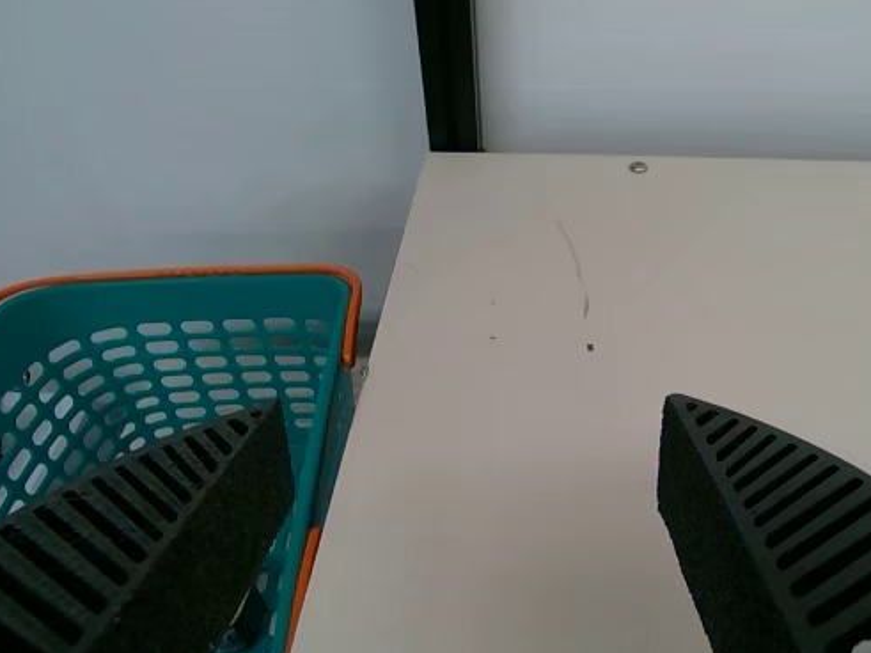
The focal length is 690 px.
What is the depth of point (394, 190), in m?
0.645
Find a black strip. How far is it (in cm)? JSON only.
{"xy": [444, 103], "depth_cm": 53.8}
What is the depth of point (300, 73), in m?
0.569
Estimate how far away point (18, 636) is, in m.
0.075
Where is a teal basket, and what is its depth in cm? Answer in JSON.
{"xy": [75, 373], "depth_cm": 54.4}
